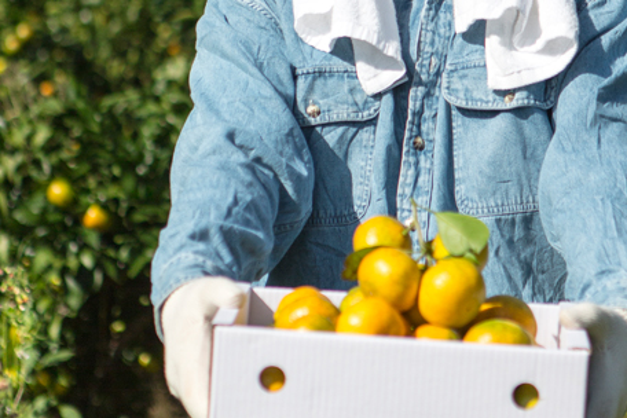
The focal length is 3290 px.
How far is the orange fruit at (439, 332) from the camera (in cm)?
360.4
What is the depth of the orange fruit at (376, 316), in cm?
358.6
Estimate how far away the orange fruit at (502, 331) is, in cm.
356.6
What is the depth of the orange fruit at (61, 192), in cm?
516.7
